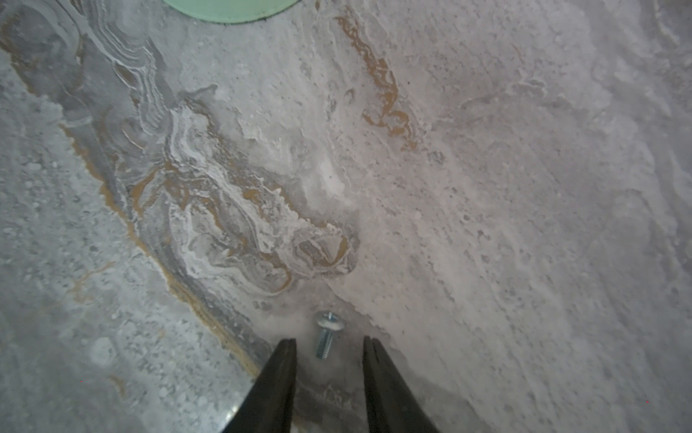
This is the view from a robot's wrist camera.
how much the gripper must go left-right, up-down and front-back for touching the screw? 1mm to the left, 6mm up, 8mm forward
